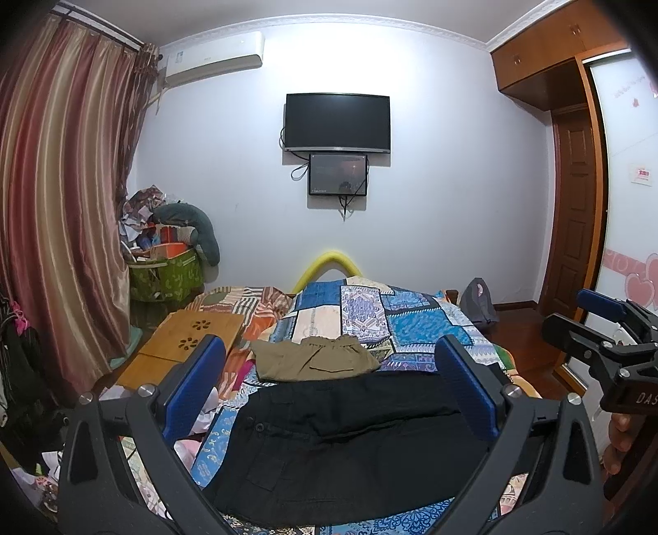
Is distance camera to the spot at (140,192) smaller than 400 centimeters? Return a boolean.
true
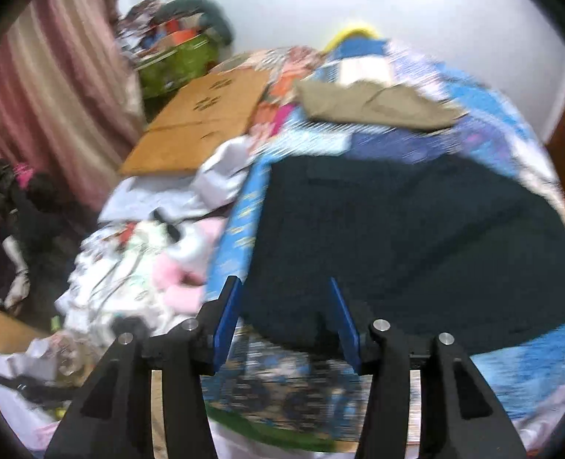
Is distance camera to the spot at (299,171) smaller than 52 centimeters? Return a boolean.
true
